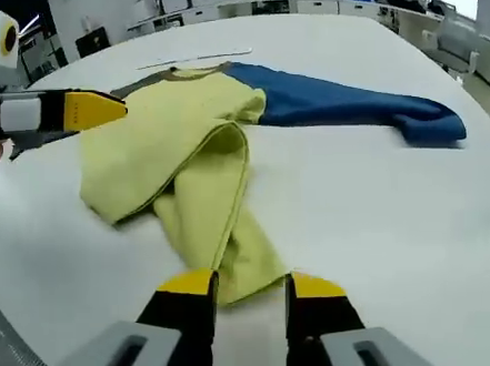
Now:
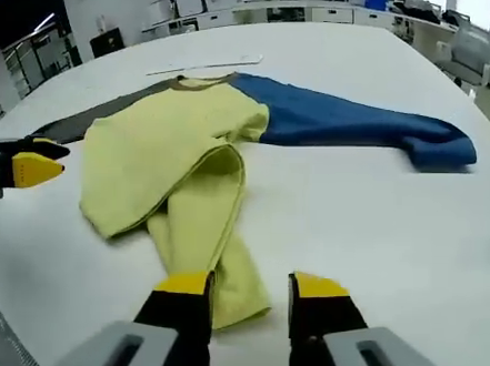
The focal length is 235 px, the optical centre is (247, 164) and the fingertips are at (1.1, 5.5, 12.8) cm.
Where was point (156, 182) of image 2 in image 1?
[160, 164]
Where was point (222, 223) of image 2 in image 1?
[231, 199]
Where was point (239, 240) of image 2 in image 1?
[248, 214]
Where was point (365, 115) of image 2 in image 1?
[356, 97]
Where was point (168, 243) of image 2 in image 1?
[176, 222]
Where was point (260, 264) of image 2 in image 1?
[271, 237]
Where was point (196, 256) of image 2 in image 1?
[205, 234]
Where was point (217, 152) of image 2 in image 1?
[220, 130]
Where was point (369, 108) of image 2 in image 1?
[360, 90]
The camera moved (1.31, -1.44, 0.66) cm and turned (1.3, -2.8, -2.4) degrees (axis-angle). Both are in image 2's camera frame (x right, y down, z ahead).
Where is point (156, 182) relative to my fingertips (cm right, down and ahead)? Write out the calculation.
Match in image 1: (160, 164)
Lens distortion: small
Corrected for the turn = (160, 164) rotated by (-1.3, 2.8, 2.4) degrees = (173, 166)
Parallax in x = 173 - 156 = 17 px
Pixels from centre = 173 - 247 = -74 px
Depth = (focal length * move right - pixels from centre * move ahead) / parallax = (235 * 1.31 - (-74) * 0.66) / 17 = (307.85 - (-48.84)) / 17 = 356.69 / 17 = 21.0 cm
Right of the camera ~ -8.6 cm
Down from the camera ~ 1.7 cm
Offset = (right, down, depth) - fingertips = (-8.6, 1.7, 21.0) - (1.1, 5.5, 12.8) = (-9.7, -3.8, 8.2) cm
Between the fingers? no
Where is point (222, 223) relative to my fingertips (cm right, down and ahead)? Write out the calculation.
Match in image 1: (231, 199)
Lens distortion: small
Corrected for the turn = (231, 199) rotated by (-1.3, 2.8, 2.4) degrees = (241, 204)
Parallax in x = 241 - 222 = 19 px
Pixels from centre = 241 - 247 = -6 px
Depth = (focal length * move right - pixels from centre * move ahead) / parallax = (235 * 1.31 - (-6) * 0.66) / 19 = (307.85 - (-3.96)) / 19 = 311.81 / 19 = 16.4 cm
Right of the camera ~ -1.8 cm
Down from the camera ~ 4.3 cm
Offset = (right, down, depth) - fingertips = (-1.8, 4.3, 16.4) - (1.1, 5.5, 12.8) = (-2.9, -1.2, 3.6) cm
Between the fingers? no
